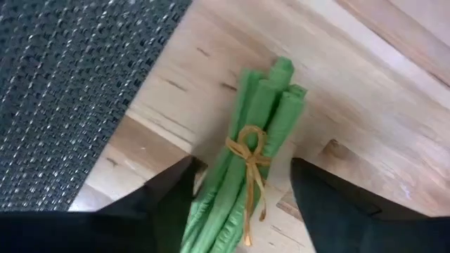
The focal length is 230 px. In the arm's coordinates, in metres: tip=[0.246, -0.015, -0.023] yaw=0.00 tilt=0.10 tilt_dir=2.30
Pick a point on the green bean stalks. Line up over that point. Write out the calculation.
Green bean stalks: pixel (242, 178)
Spot straight below the gripper: (247, 168)
Offset right in the image ~ -0.002 m
Offset up in the image ~ -0.001 m
Image right, in the arm's axes = (cos(yaw), sin(yaw)) = (cos(0.00), sin(0.00)) = (1.000, 0.000)
Image up, in the arm's axes = (-sin(yaw), cos(yaw)) = (0.000, 1.000)
Move = offset right * image right + offset up * image up = -0.002 * (1.000, 0.000) + (-0.001) * (0.000, 1.000) = (-0.002, -0.001) m
Target = tip + move = (0.246, -0.015) + (-0.002, -0.001) = (0.244, -0.016) m
Distance to move = sqrt((-0.002)**2 + (-0.001)**2) = 0.002 m
Lined up to begin with (within 0.02 m)? 0.002 < 0.02, so yes
